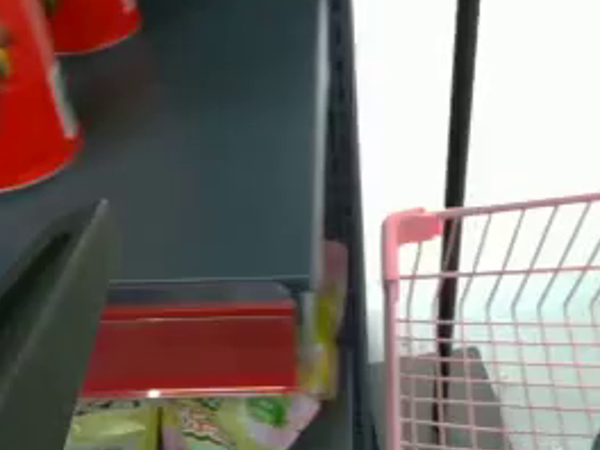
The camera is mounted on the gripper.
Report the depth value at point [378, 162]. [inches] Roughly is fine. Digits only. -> 70
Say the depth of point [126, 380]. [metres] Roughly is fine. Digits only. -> 0.28
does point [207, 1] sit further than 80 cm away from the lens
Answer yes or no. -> no
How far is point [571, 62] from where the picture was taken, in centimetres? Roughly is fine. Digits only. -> 200
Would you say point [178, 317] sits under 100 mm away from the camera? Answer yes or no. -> no
